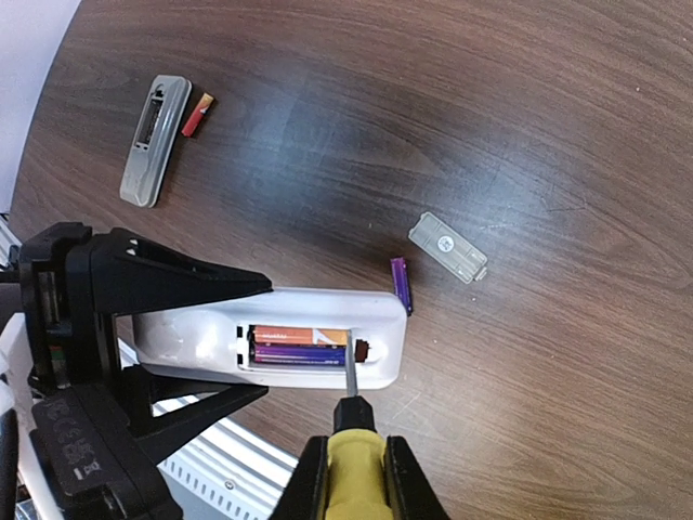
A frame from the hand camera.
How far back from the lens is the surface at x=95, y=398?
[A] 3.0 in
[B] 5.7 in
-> [A] 3.0 in
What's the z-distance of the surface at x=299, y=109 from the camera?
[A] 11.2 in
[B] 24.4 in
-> [A] 11.2 in
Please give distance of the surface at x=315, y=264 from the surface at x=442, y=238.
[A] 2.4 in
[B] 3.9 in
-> [B] 3.9 in
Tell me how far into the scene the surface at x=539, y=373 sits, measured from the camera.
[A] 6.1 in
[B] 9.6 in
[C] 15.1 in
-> [B] 9.6 in
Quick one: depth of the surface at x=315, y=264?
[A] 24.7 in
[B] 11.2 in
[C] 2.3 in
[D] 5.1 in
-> [B] 11.2 in
